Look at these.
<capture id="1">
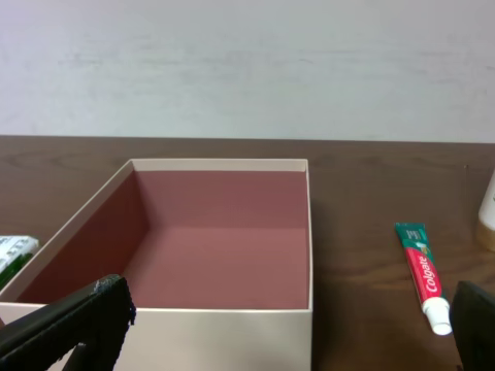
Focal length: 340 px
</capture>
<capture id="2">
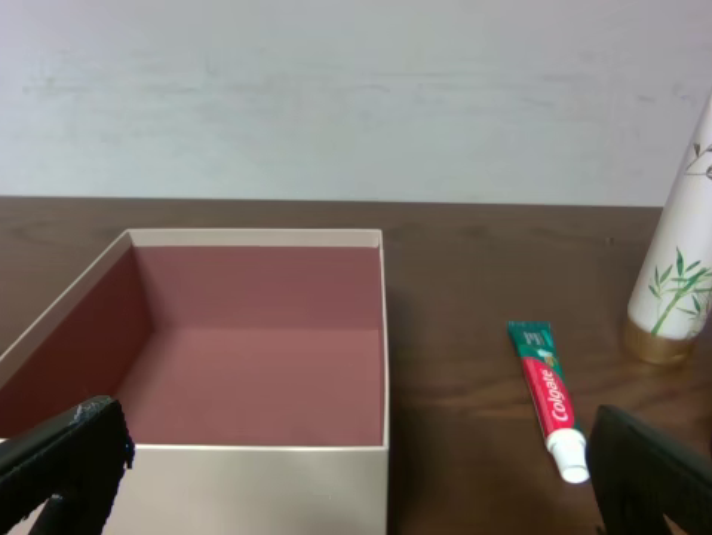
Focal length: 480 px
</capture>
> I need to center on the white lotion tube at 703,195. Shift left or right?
Right
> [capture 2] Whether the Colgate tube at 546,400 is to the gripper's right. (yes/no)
Yes
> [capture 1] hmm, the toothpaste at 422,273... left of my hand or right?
Right
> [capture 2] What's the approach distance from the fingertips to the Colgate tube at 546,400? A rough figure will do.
Roughly 168 millimeters
